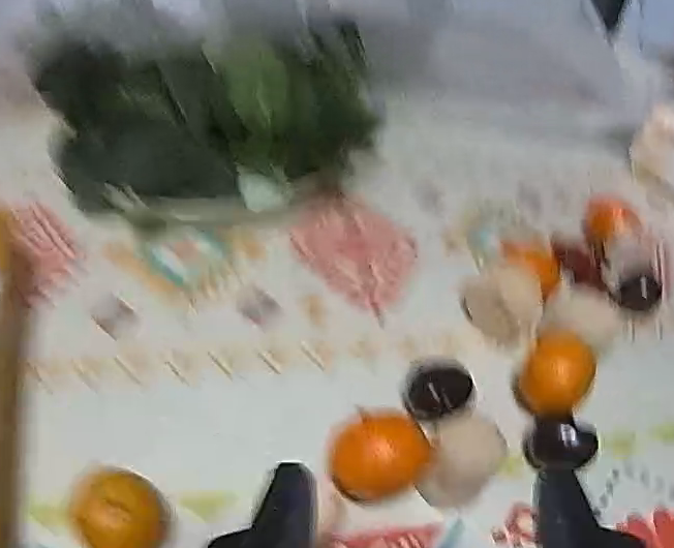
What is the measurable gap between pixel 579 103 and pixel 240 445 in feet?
1.228

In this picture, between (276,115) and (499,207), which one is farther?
(499,207)

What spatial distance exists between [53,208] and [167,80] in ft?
0.326

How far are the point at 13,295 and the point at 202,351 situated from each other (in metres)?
0.093

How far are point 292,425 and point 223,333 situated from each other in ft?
0.191

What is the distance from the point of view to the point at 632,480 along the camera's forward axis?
0.248 metres

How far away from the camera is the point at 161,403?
0.255m

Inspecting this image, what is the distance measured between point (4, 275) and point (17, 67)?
0.255 m

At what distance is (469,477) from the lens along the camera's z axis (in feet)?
0.704

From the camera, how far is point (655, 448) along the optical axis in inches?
10.32

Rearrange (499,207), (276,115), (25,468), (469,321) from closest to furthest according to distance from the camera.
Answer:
(25,468), (469,321), (276,115), (499,207)

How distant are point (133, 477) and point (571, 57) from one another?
432 millimetres

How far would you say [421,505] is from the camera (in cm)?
23.3

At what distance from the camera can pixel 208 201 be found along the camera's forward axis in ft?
1.073

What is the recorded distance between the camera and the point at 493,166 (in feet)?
1.404

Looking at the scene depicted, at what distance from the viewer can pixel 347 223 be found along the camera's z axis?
35.8 cm

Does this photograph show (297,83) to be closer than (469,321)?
No

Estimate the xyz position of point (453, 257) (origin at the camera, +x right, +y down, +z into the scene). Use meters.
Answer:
(0.064, -0.009, 0.347)

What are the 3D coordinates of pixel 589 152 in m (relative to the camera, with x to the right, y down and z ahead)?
(0.198, -0.099, 0.470)

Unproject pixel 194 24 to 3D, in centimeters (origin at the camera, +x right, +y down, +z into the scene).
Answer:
(-12.3, -20.7, 49.4)

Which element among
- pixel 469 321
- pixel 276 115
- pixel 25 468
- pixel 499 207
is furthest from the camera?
pixel 499 207

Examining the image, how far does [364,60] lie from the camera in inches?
15.95

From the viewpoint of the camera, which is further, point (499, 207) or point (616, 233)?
point (499, 207)
